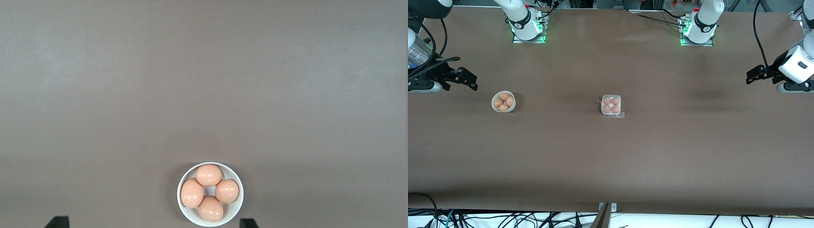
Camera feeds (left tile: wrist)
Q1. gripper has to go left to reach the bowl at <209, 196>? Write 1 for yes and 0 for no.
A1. 0

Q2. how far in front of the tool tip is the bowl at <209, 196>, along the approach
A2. Close to 36.1 cm.

